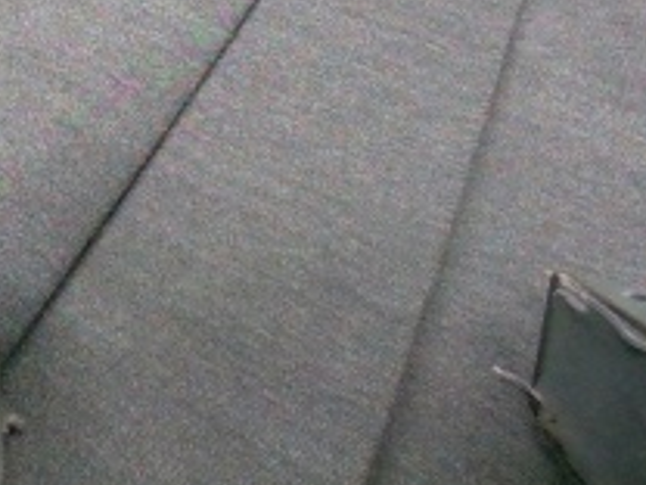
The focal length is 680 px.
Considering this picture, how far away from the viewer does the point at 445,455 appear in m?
0.104

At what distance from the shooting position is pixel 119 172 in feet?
0.405

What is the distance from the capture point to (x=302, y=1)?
154 mm

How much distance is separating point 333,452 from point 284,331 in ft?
0.068

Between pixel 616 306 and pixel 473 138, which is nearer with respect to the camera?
pixel 616 306

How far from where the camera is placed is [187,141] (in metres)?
0.129

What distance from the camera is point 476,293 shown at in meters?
0.110

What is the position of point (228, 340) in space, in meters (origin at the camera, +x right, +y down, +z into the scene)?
(-0.016, 0.016, 0.108)

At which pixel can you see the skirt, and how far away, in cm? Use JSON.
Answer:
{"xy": [246, 200], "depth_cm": 12.3}

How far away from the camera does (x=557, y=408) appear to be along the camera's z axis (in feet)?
0.298

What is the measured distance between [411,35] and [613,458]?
3.93 inches

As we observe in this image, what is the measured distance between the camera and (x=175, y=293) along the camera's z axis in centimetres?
11.1

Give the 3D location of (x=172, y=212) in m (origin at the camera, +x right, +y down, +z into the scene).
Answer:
(-0.027, -0.005, 0.120)

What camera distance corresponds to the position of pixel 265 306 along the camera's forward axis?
4.43 inches

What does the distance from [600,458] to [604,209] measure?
5.7cm

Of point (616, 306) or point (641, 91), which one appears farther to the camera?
point (641, 91)

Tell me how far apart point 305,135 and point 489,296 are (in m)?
0.047

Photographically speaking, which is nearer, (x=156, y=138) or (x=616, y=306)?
(x=616, y=306)
